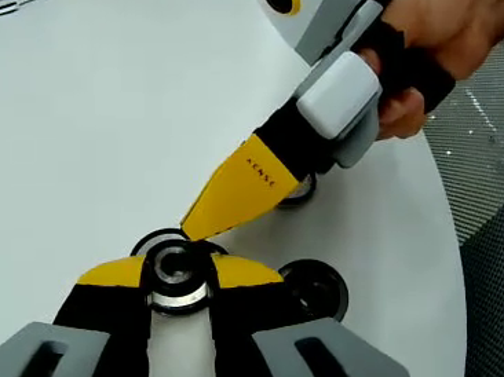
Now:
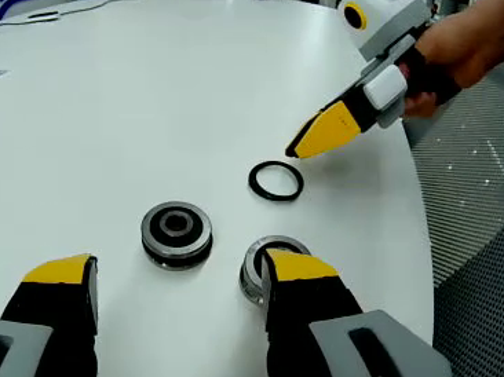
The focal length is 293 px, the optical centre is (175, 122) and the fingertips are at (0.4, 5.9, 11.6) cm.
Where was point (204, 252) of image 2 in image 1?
[210, 294]
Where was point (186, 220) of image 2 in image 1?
[185, 259]
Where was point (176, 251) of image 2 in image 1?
[179, 301]
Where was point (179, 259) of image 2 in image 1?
[184, 309]
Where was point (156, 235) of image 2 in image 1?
[153, 283]
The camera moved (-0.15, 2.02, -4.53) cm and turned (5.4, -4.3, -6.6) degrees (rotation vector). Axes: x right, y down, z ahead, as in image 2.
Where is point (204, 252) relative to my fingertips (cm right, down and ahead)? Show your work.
Match in image 1: (210, 294)
Lens distortion: too large to triangulate
Depth by eye: about 16.0 cm
Right of the camera: about 1.7 cm
Down from the camera: about 7.7 cm
From the fingertips = (right, down, depth) - fingertips = (1.7, 7.7, 16.0) - (0.4, 5.9, 11.6) = (1.3, 1.8, 4.4) cm
Between the fingers? no
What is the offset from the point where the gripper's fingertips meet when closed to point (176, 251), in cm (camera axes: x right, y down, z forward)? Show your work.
Match in image 1: (179, 301)
Lens distortion: too large to triangulate
Depth by eye: about 15.0 cm
Right of the camera: about 0.1 cm
Down from the camera: about 7.1 cm
From the fingertips = (right, down, depth) - fingertips = (0.1, 7.1, 15.0) - (0.4, 5.9, 11.6) = (-0.3, 1.2, 3.4) cm
Between the fingers? no
